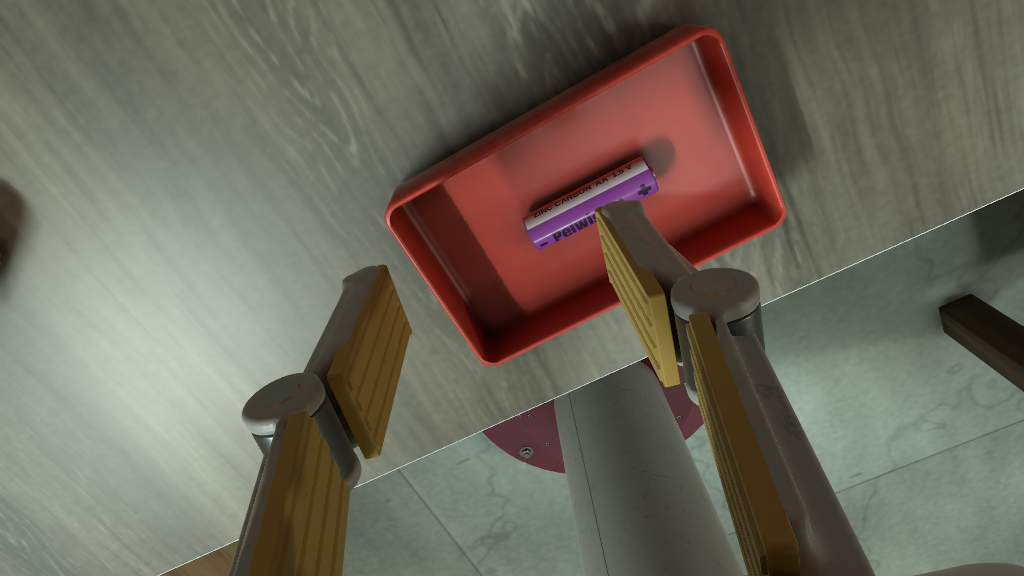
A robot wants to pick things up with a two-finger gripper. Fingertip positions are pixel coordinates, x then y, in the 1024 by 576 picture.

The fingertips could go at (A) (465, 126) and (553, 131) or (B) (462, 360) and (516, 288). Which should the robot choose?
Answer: B

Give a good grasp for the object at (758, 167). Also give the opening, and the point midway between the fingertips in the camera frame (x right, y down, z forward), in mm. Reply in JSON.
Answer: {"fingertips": [[523, 90], [630, 294]], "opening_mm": 90, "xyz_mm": [26, -32, 234]}

